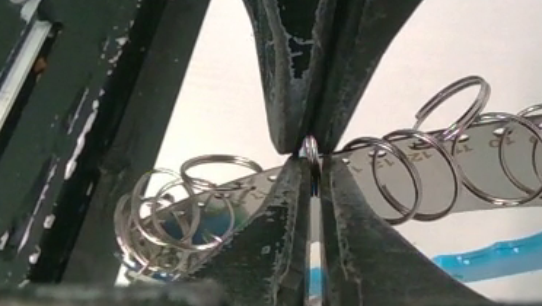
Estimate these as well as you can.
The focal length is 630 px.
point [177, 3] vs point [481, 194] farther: point [177, 3]
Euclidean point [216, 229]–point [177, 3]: 24.4 centimeters
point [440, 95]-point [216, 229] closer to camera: point [216, 229]
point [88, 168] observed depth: 34.1 centimeters
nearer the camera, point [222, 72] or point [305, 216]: point [305, 216]
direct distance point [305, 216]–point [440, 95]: 23.3 centimeters
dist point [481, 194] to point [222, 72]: 22.6 centimeters
